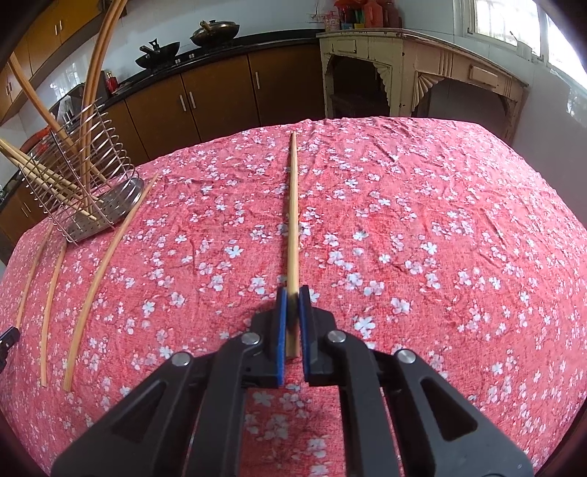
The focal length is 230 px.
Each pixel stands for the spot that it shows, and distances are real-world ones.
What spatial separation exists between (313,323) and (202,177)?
7.75 inches

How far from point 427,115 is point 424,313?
5.435 ft

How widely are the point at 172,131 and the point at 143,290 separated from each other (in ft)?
4.195

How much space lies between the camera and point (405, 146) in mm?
235

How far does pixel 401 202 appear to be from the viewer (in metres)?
0.171

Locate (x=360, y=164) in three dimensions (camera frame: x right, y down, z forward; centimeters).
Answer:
(6.8, -7.5, 21.0)

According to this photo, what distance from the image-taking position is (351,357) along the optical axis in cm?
6.6

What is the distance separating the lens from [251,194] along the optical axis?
193mm

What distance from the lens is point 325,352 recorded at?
0.244ft

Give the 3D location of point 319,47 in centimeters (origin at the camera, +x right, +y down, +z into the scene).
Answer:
(14.3, -102.9, 88.0)

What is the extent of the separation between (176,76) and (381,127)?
3.769 ft

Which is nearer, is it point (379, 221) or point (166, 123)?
point (379, 221)

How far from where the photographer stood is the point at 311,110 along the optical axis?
1182mm

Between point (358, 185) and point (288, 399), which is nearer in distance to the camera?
point (288, 399)

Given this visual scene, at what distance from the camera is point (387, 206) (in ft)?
0.554

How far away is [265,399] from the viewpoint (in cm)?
9.0

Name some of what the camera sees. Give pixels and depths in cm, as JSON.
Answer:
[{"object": "cream carved sideboard", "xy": [422, 69], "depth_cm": 40.2}]

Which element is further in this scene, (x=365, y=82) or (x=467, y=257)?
(x=365, y=82)
